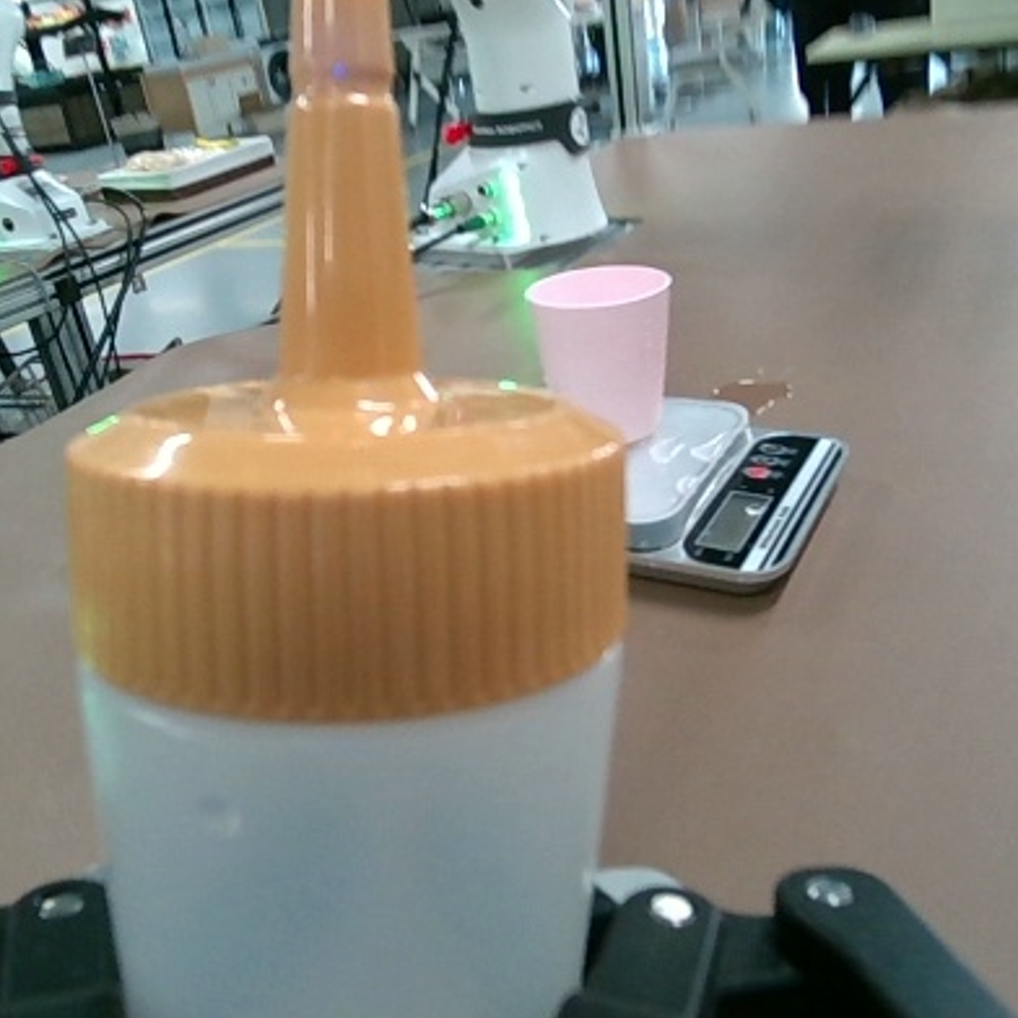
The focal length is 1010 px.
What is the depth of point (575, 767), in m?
0.079
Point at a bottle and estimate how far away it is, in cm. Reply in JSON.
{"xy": [349, 564], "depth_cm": 6.5}
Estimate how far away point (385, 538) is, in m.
0.066
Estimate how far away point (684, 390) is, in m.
0.693
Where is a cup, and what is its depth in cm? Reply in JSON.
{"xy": [603, 318], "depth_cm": 49.9}
